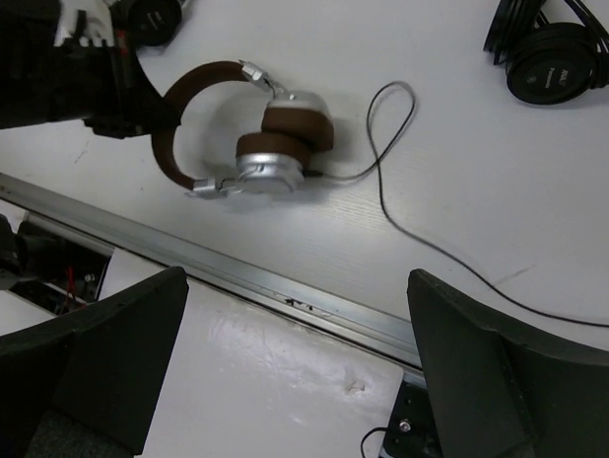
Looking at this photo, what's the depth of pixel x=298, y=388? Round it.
41 cm
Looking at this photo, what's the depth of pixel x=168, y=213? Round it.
51 cm
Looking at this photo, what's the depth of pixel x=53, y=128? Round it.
62 cm
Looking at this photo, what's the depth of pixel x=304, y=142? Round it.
39 cm
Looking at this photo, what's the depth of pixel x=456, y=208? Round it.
38 cm
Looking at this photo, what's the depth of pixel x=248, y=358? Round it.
44 cm
